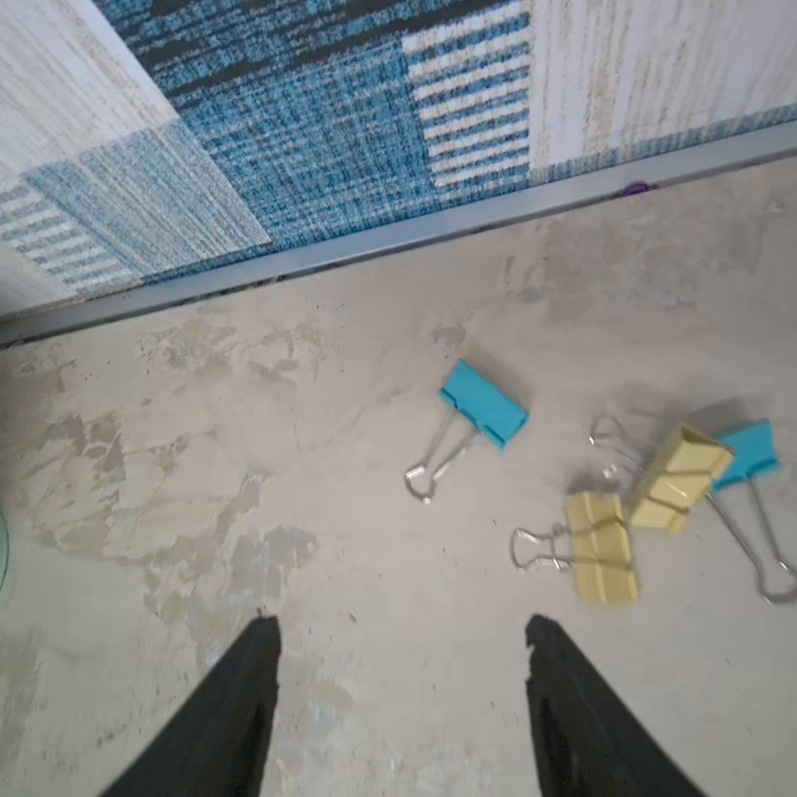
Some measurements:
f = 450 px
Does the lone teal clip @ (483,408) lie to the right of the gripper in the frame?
Yes.
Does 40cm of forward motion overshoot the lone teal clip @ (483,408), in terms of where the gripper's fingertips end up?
Yes.
